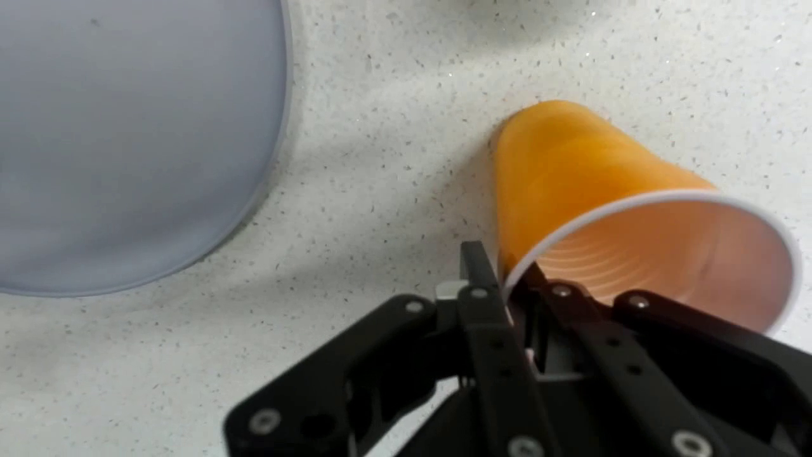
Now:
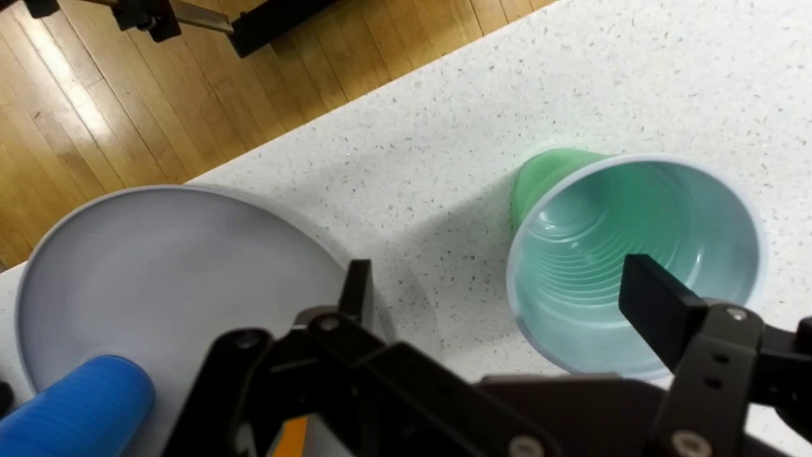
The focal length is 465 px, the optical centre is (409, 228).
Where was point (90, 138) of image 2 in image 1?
out of view
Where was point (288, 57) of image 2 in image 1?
out of view
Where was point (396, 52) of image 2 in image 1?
out of view
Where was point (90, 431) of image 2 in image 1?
out of view
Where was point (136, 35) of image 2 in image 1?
out of view
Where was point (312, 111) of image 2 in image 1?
out of view
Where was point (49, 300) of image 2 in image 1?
out of view
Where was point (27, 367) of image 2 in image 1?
out of view
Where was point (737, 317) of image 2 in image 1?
on the gripper
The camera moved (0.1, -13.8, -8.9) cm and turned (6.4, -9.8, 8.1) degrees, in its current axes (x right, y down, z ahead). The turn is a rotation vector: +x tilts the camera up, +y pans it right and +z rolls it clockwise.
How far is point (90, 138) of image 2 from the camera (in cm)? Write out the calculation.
In image 1: out of view, so can't triangulate
Depth by eye ≈ 122.1 cm
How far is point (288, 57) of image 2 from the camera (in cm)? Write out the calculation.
In image 1: out of view, so can't triangulate
Depth by eye ≈ 111.4 cm
